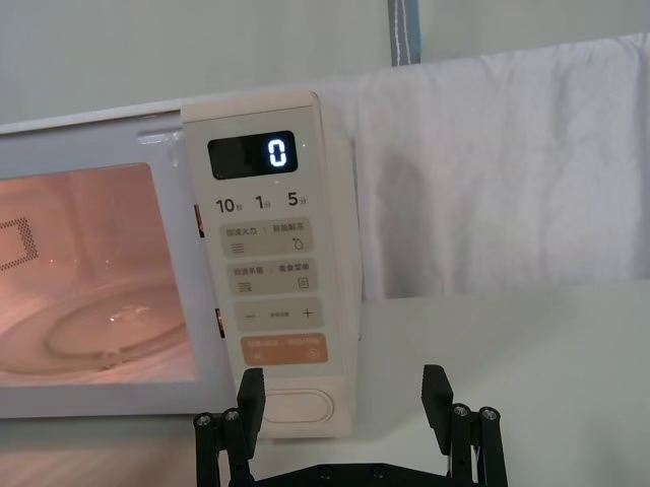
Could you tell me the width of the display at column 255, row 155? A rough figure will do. 2 cm
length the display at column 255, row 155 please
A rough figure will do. 5 cm
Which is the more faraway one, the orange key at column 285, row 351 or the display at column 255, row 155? the orange key
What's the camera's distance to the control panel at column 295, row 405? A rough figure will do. 28 cm
